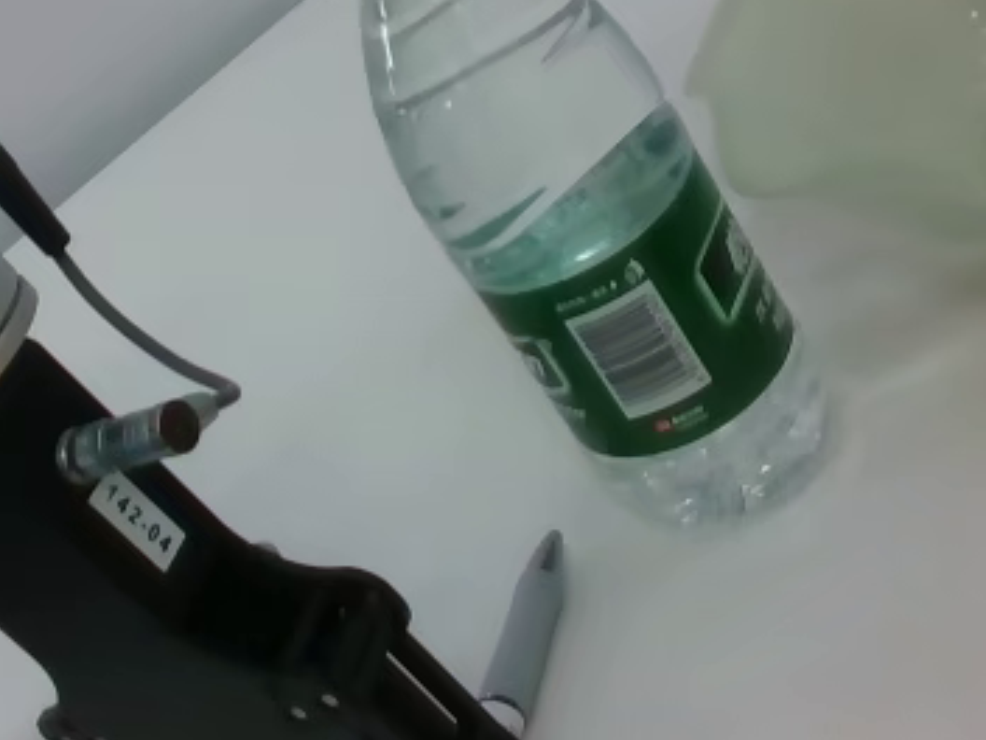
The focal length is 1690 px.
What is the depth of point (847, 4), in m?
0.486
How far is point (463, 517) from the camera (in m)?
0.464
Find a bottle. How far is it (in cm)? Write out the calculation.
Pixel: (547, 163)
Opposite edges: (444, 246), (665, 98)
Size in pixels = √((665 − 444)² + (246 − 98)²) = 266 px
Actual size ≈ 5.7 cm
Distance = focal length × actual size / size in pixels = 1690 × 5.7 / 266 = 36.2 cm
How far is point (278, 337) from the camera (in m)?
0.611
